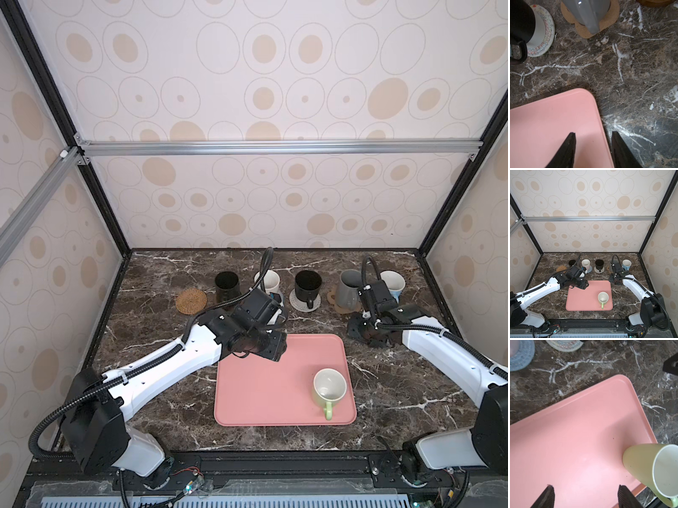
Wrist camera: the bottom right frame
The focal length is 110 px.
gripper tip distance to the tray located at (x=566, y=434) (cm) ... 16.2
